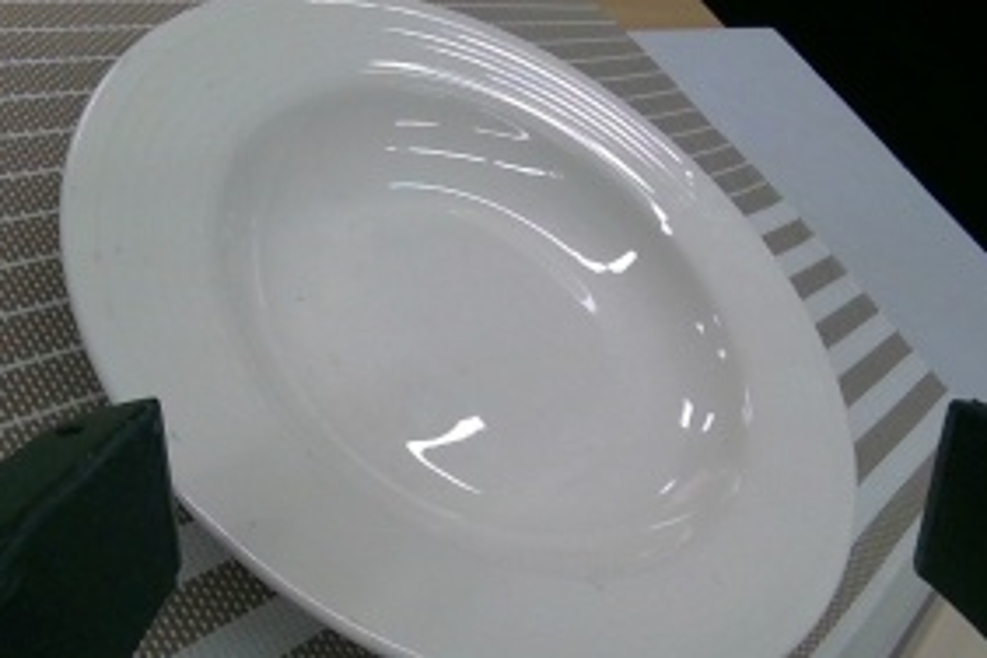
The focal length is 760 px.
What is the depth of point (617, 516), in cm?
19.5
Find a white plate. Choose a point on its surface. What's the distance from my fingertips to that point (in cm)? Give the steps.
Where the fingertips would meet: at (529, 463), depth ≈ 11.4 cm
White plate: at (442, 299), depth ≈ 21.9 cm
Forward = object depth − fingertip depth = 21.9 − 11.4 = 10.5 cm
Right of the fingertips ≈ -1.6 cm
Down from the fingertips ≈ -4.0 cm
Distance = √(forward² + right² + down²) = √(10.5² + (-1.6)² + (-4.0)²) = 11.3 cm
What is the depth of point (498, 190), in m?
0.248
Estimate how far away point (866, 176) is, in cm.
42.8
